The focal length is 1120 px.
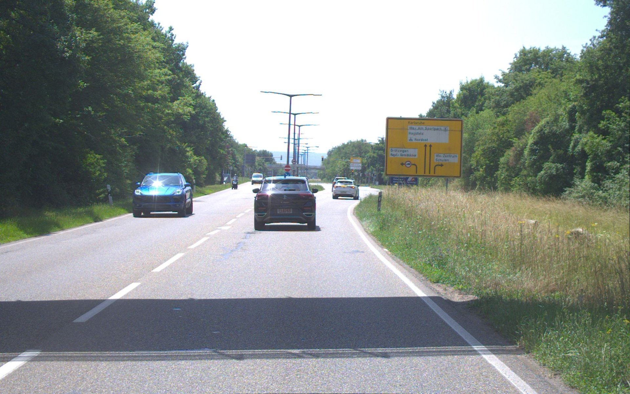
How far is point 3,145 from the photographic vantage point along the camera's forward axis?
3787 cm

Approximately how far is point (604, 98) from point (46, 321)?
2564 inches

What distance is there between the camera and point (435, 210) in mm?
31359

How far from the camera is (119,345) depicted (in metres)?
9.97

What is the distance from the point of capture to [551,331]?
9.75m

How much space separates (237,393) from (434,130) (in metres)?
52.5

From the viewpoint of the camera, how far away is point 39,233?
1084 inches

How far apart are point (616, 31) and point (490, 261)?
55.1 metres

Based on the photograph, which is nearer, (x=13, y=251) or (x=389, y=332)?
(x=389, y=332)

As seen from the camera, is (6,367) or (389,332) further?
(389,332)

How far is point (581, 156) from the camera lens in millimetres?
78223

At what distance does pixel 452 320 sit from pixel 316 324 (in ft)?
4.84

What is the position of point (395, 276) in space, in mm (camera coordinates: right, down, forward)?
(1266, 1266, 17240)

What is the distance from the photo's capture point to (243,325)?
1137 cm

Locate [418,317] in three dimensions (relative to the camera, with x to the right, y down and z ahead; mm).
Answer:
(1158, 1343, 12281)

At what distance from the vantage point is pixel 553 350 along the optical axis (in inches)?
370

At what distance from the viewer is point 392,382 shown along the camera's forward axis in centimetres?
835

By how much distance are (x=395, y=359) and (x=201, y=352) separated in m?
1.66

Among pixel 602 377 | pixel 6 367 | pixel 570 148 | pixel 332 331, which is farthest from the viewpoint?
pixel 570 148

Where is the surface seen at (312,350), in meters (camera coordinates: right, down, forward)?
(-0.01, 1.37, 9.83)

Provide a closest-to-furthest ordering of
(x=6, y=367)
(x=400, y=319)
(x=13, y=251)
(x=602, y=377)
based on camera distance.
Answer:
(x=602, y=377), (x=6, y=367), (x=400, y=319), (x=13, y=251)

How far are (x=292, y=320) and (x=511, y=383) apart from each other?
3827 mm

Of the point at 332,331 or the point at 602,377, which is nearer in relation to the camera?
the point at 602,377
